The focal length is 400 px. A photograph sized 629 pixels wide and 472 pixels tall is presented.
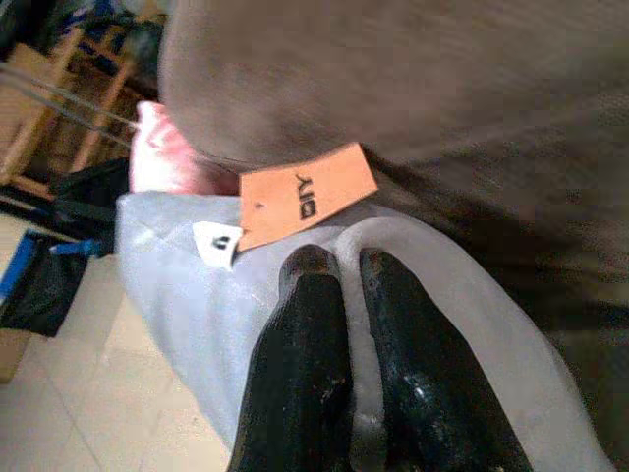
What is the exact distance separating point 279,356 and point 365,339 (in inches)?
0.64

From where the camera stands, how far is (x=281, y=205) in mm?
165

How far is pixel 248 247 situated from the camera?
167 millimetres

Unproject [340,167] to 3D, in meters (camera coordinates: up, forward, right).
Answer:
(0.025, 0.158, 0.011)

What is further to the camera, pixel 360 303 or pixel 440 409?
pixel 360 303

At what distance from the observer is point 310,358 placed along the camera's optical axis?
60 millimetres

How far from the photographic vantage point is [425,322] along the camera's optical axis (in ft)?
0.216

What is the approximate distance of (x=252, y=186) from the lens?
0.179 m

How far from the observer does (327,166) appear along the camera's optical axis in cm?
16.2

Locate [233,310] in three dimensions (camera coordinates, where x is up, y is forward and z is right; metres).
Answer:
(-0.031, 0.155, -0.032)

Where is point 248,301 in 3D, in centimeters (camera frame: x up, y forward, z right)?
(-2.6, 14.9, -2.5)

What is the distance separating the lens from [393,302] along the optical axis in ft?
0.231

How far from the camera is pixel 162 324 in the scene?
227 mm

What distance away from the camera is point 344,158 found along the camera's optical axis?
15.9cm

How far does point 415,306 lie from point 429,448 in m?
0.023

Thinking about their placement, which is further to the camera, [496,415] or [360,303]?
[360,303]

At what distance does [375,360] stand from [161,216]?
222 mm

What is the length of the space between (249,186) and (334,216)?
5.1 centimetres

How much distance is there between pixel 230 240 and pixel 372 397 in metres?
0.127

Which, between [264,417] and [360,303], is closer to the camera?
[264,417]
